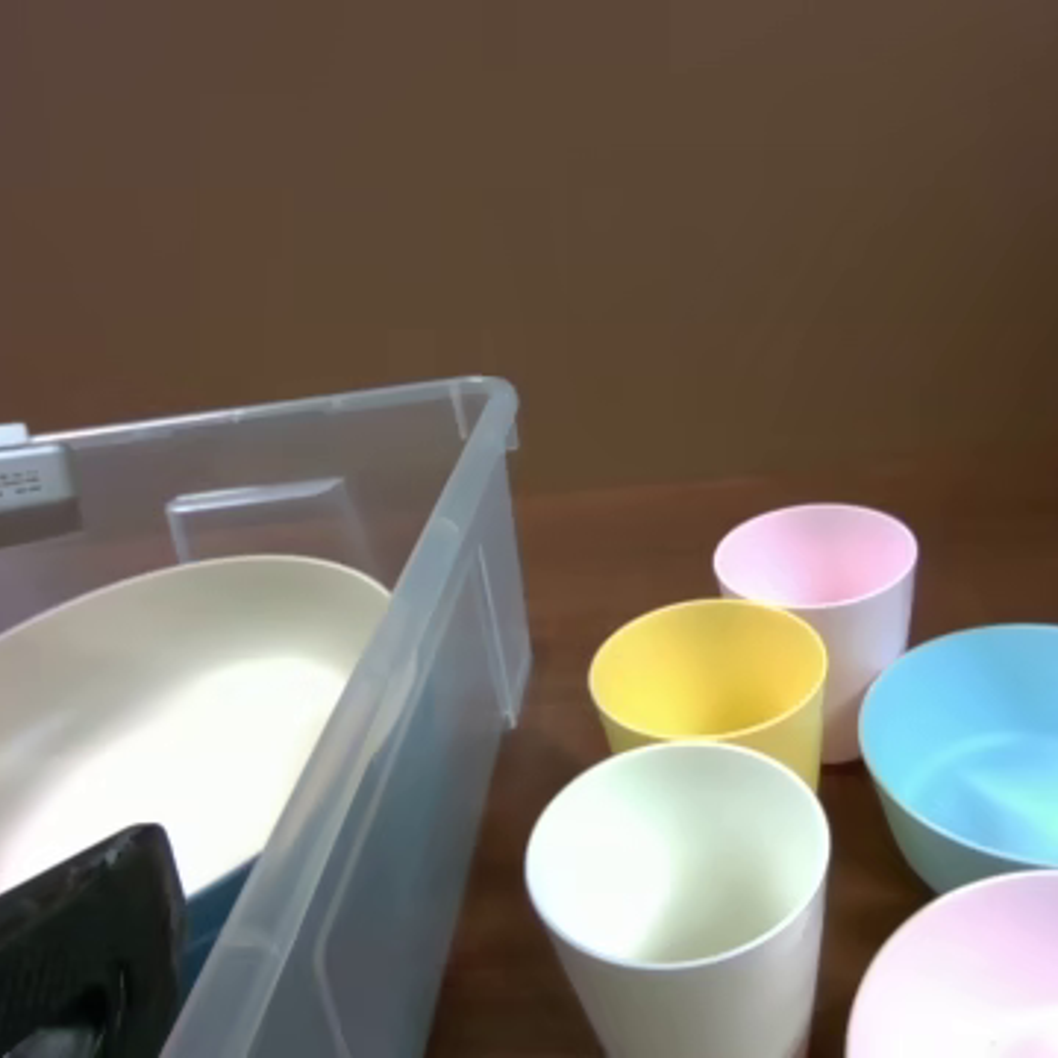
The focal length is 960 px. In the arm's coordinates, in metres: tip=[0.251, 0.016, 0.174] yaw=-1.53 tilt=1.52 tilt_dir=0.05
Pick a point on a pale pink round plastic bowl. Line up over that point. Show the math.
Pale pink round plastic bowl: pixel (980, 985)
Where the gripper would land: below the image
Gap right in the image ~ 0.063 m
Gap up in the image ~ 0.105 m
Image right, in the arm's axes = (cos(yaw), sin(yaw)) = (cos(-1.53), sin(-1.53)) = (0.041, -0.999)
Image up, in the arm's axes = (-sin(yaw), cos(yaw)) = (0.999, 0.041)
Move = gap right * image right + gap up * image up = 0.063 * (0.041, -0.999) + 0.105 * (0.999, 0.041) = (0.107, -0.059) m
Target = tip + move = (0.251, 0.016) + (0.107, -0.059) = (0.358, -0.043) m
Distance to move = sqrt(0.107**2 + (-0.059)**2) = 0.122 m
Lined up already (within 0.02 m)? 0.122 >= 0.02, so no
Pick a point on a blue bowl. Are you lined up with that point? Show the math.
Blue bowl: pixel (1044, 736)
Where the gripper would land: below the image
Gap right in the image ~ 0.120 m
Gap up in the image ~ 0.219 m
Image right, in the arm's axes = (cos(yaw), sin(yaw)) = (cos(-1.53), sin(-1.53)) = (0.041, -0.999)
Image up, in the arm's axes = (-sin(yaw), cos(yaw)) = (0.999, 0.041)
Move = gap right * image right + gap up * image up = 0.120 * (0.041, -0.999) + 0.219 * (0.999, 0.041) = (0.224, -0.111) m
Target = tip + move = (0.251, 0.016) + (0.224, -0.111) = (0.475, -0.095) m
Distance to move = sqrt(0.224**2 + (-0.111)**2) = 0.250 m
Lined up (within 0.02 m)? 0.250 >= 0.02, so no
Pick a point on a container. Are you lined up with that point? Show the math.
Container: pixel (354, 480)
Where the gripper would land: below the image
Gap right in the image ~ -0.167 m
Gap up in the image ~ 0.350 m
Image right, in the arm's axes = (cos(yaw), sin(yaw)) = (cos(-1.53), sin(-1.53)) = (0.041, -0.999)
Image up, in the arm's axes = (-sin(yaw), cos(yaw)) = (0.999, 0.041)
Move = gap right * image right + gap up * image up = -0.167 * (0.041, -0.999) + 0.350 * (0.999, 0.041) = (0.343, 0.181) m
Target = tip + move = (0.251, 0.016) + (0.343, 0.181) = (0.594, 0.197) m
Distance to move = sqrt(0.343**2 + 0.181**2) = 0.388 m
Lined up (within 0.02 m)? 0.388 >= 0.02, so no
